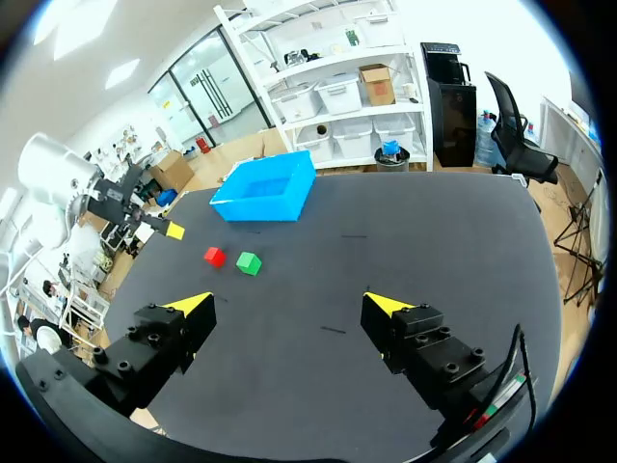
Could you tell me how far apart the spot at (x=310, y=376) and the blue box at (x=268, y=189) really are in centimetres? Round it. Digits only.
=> 45
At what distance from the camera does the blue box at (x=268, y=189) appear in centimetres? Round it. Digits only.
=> 54
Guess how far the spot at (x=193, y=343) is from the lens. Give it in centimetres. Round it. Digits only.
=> 7
